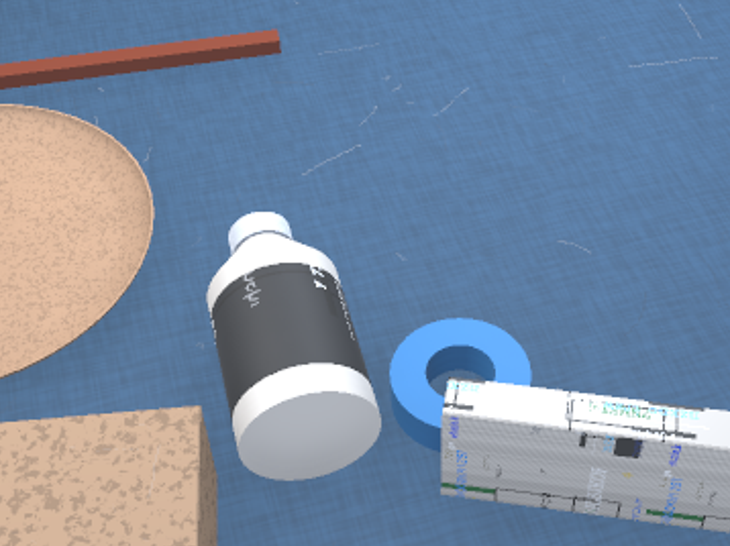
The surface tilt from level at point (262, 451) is 90 degrees.
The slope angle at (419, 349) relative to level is 1 degree.
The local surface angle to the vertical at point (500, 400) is 90 degrees.
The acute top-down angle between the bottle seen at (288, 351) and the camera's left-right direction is 77 degrees.
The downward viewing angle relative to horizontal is 48 degrees.
